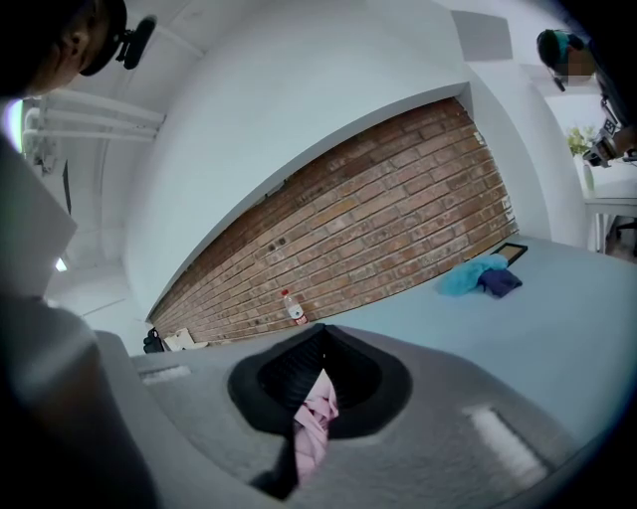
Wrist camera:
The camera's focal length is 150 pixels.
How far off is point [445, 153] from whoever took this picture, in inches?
17.3 in
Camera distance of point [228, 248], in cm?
82.6 cm
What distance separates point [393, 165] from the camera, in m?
0.516 m
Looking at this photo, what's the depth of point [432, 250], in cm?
53.3 cm
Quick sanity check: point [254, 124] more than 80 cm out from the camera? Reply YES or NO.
NO
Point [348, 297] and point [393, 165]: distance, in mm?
602 mm
